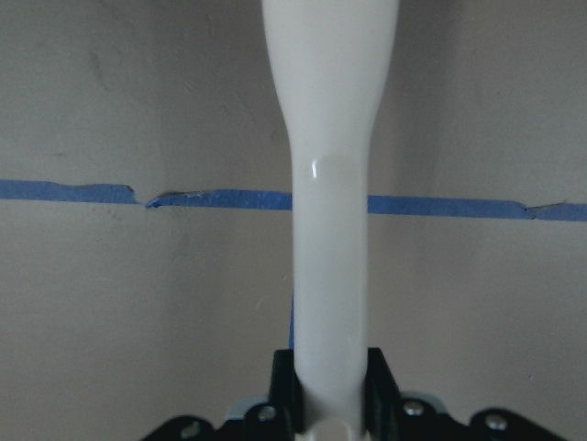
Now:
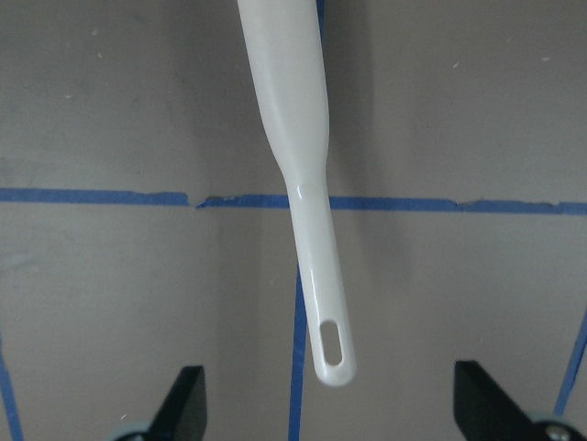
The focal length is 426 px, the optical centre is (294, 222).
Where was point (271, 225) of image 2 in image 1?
[256, 232]
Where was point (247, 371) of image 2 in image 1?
[226, 406]
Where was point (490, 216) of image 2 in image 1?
[570, 226]
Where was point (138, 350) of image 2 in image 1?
[84, 381]
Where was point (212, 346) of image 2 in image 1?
[180, 379]
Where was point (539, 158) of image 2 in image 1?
out of view
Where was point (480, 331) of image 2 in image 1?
[530, 366]
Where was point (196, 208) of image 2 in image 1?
[147, 207]
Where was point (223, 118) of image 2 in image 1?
[181, 75]
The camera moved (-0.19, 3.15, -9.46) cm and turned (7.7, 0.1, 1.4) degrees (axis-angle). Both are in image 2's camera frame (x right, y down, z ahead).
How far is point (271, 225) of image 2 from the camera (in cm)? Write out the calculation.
In image 1: (256, 232)
Lens distortion: small
Without the rotation = (256, 232) rotated by (-7.7, -0.1, -1.4) degrees = (256, 291)
Disparity in y = 291 − 225 = 66 px
Pixels from centre = 291 − 222 = 69 px
Depth = (focal length × move down − pixels from centre × move ahead) ÷ disparity = (426 × 3.15 − 69 × (-9.46)) ÷ 66 = (1341.9 − (-652.74)) ÷ 66 = 1994.64 ÷ 66 = 30.2 cm
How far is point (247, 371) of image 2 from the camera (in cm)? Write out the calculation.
In image 1: (226, 406)
Lens distortion: small
Without the rotation = (226, 406) rotated by (-7.7, -0.1, -1.4) degrees = (226, 480)
Disparity in y = 480 − 371 = 109 px
Pixels from centre = 480 − 222 = 258 px
Depth = (focal length × move down − pixels from centre × move ahead) ÷ disparity = (426 × 3.15 − 258 × (-9.46)) ÷ 109 = (1341.9 − (-2440.68)) ÷ 109 = 3782.58 ÷ 109 = 34.7 cm
